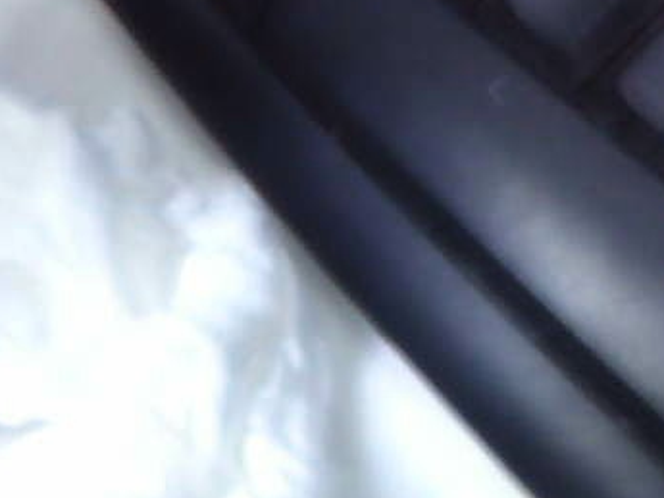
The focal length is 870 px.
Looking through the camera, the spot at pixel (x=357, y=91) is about 4.6 inches away.
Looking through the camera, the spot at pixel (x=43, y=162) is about 5.4 inches away.
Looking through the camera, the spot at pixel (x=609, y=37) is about 4.2 inches away.
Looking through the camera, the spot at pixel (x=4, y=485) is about 5.0 inches away.
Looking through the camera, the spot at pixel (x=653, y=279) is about 3.8 inches away.
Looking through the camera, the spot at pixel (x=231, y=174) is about 5.4 inches away.
